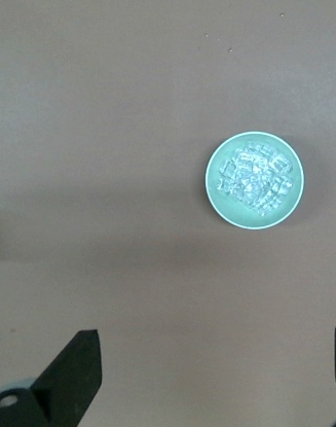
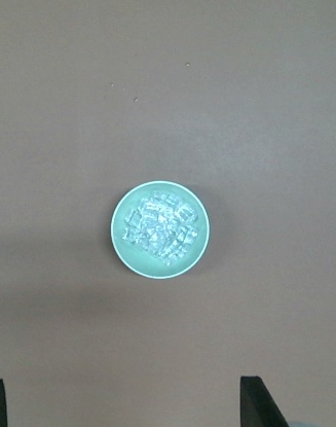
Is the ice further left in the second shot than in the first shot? Yes
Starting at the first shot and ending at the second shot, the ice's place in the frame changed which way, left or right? Left
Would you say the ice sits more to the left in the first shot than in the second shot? No
